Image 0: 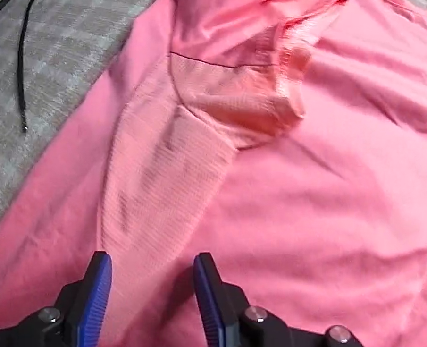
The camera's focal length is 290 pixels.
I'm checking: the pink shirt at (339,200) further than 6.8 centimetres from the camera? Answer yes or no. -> Yes
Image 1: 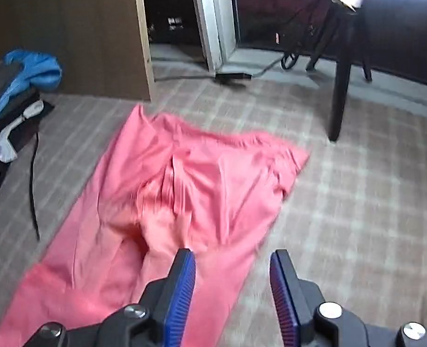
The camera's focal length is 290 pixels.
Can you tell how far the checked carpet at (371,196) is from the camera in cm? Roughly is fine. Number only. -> 31
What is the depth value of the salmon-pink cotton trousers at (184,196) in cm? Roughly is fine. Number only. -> 34
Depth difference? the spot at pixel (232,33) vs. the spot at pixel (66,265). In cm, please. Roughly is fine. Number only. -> 19
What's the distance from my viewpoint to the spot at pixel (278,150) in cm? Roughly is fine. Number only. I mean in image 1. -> 36
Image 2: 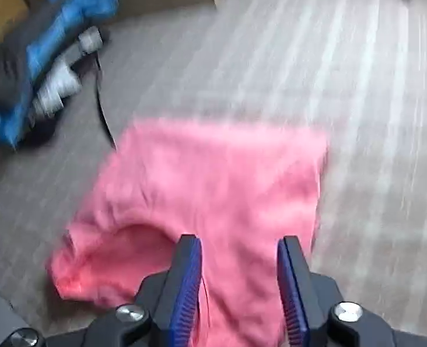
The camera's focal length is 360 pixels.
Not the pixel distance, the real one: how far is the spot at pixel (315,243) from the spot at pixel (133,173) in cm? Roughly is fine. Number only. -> 24
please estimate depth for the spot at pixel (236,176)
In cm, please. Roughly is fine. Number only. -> 36
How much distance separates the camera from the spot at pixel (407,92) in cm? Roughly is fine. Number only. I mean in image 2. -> 32
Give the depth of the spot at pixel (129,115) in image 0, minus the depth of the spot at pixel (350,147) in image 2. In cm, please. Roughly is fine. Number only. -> -17
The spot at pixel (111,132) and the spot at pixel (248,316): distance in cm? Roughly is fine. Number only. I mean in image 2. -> 33
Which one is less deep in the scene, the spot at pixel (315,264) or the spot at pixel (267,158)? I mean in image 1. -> spot at pixel (315,264)
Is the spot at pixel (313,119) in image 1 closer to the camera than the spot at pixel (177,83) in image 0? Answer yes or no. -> No
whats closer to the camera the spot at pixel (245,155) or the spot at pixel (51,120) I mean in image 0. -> spot at pixel (245,155)
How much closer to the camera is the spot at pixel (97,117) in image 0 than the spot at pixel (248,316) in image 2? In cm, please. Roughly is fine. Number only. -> 12
